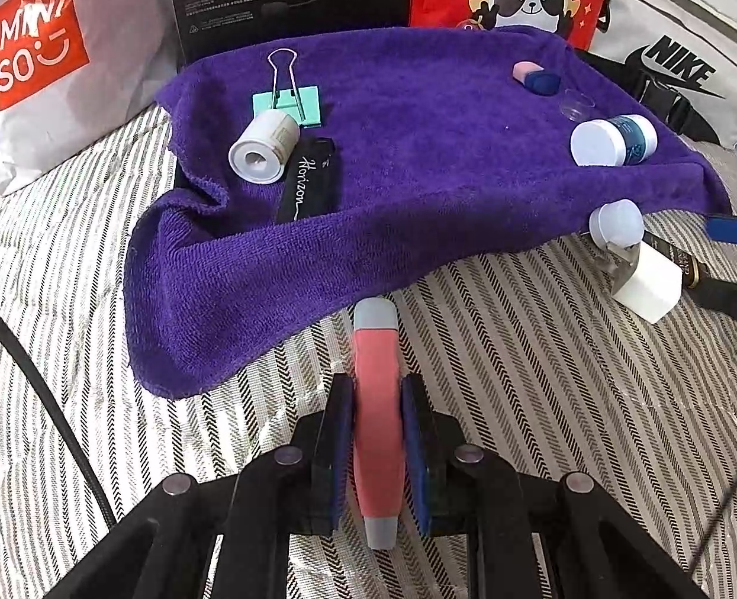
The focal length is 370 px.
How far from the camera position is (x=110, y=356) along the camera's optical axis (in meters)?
0.131

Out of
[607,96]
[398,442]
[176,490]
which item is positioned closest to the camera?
[176,490]

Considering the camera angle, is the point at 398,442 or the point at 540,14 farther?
the point at 540,14

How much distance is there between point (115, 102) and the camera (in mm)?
206

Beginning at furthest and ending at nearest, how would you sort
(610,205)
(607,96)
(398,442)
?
(607,96) → (610,205) → (398,442)

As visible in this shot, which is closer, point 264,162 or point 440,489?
point 440,489

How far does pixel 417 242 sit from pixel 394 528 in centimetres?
9.9

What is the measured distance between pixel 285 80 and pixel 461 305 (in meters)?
0.208

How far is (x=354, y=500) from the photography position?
4.22 inches

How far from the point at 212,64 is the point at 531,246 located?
24.8 centimetres

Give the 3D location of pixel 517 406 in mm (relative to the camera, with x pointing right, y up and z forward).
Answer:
(56, -40, 124)

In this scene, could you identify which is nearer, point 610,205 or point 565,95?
point 610,205

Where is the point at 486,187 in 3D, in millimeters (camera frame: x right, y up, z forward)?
(45, 43, 130)

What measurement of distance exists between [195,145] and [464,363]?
0.519 ft

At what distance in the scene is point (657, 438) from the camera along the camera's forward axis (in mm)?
111

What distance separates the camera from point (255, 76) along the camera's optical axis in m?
0.221

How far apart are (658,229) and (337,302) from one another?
205 millimetres

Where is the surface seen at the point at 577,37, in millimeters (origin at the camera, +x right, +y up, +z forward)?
(239, 301, 284)

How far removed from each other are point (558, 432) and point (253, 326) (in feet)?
0.398

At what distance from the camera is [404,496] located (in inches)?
4.27

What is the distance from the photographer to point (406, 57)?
24.7cm

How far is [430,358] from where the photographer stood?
13.5 cm

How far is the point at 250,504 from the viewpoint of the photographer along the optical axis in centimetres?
6.2
